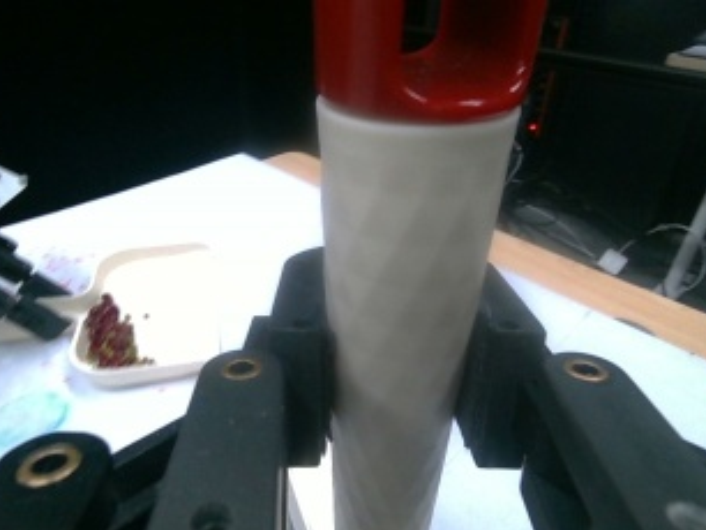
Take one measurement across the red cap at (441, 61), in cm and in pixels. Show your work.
Real size ≈ 2.5 cm
Endpoints: (317, 61), (531, 61)
Apparent size = 531 - 317 = 214 px
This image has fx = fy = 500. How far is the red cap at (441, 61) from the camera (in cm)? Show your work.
Depth = focal length × real size / apparent size = 500 × 2.5 / 214 = 5.8 cm
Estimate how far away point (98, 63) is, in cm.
105.4
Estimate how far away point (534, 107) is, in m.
1.871
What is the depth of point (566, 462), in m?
0.062
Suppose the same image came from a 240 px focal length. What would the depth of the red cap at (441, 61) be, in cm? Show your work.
Depth = focal length × real size / apparent size = 240 × 2.5 / 214 = 2.8 cm
